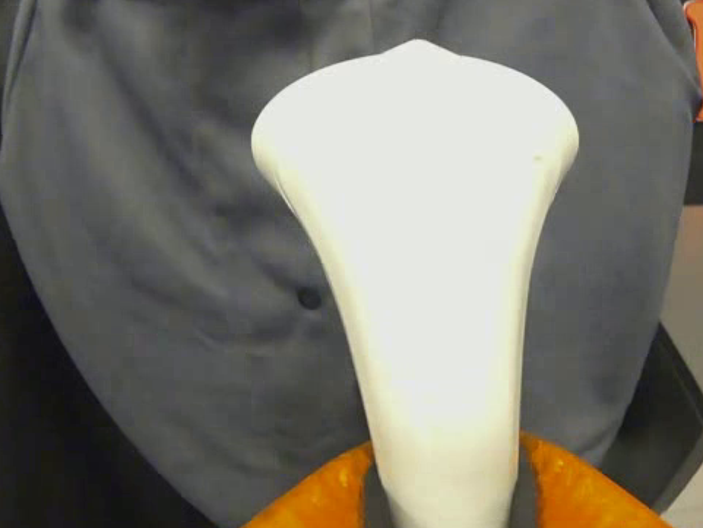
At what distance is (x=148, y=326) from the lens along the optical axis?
1.001 feet

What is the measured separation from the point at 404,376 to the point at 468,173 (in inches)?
2.39

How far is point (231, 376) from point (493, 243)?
0.249 m

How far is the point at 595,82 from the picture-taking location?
0.709 feet

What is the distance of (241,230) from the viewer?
0.868ft

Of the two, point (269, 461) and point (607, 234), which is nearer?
point (607, 234)

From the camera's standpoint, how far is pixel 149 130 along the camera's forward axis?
0.812 ft

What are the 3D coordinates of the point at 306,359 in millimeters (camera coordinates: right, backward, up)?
(-30, -293, -69)

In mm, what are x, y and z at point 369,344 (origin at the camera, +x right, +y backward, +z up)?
(4, -118, -23)

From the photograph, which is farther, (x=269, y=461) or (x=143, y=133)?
(x=269, y=461)

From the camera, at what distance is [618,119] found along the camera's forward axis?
0.222m

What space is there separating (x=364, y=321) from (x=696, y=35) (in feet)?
3.629

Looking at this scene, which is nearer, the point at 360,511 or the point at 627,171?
the point at 360,511

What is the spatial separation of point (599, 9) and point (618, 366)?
0.880 feet

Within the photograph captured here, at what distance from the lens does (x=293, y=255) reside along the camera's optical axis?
0.862 ft

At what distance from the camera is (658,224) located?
0.241m

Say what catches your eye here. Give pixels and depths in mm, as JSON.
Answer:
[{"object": "dark grey shirt", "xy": [161, 185], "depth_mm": 260}]

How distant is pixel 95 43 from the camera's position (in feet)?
0.746
